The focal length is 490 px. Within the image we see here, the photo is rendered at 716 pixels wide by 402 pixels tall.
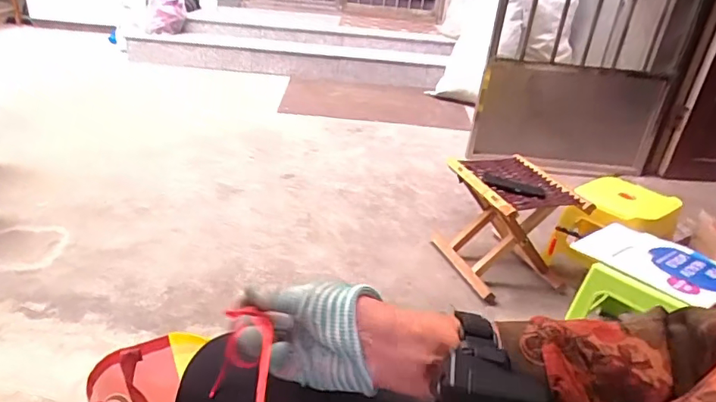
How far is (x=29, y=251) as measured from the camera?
139.9 cm

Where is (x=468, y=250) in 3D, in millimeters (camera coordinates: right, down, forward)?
(363, 164, 1650)

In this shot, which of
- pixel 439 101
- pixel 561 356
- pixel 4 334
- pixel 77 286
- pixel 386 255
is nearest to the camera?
pixel 561 356

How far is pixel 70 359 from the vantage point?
106.7 centimetres

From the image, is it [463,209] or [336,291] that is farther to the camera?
[463,209]

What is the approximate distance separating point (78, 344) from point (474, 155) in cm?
162.3

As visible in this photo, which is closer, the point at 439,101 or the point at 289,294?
the point at 289,294

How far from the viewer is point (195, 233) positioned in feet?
4.990

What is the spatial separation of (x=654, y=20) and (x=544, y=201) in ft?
4.055

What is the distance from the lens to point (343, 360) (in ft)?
1.188

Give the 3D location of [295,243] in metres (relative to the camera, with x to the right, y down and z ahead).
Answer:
(-0.204, 0.137, 1.565)

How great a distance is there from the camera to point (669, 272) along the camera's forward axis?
3.473 feet

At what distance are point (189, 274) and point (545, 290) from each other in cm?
100.5

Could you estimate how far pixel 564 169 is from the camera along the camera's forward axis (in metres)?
2.038

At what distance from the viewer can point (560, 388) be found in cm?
34.3

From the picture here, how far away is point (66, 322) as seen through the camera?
46.01 inches

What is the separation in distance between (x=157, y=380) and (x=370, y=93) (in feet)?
6.943

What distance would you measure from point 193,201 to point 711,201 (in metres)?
1.801

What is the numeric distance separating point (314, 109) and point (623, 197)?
1.606 metres

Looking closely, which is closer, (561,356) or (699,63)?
(561,356)

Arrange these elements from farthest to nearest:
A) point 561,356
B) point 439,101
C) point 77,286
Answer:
point 439,101 → point 77,286 → point 561,356

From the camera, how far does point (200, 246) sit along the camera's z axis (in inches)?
57.74

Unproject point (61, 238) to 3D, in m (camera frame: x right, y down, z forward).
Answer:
(-0.922, 0.118, 1.476)
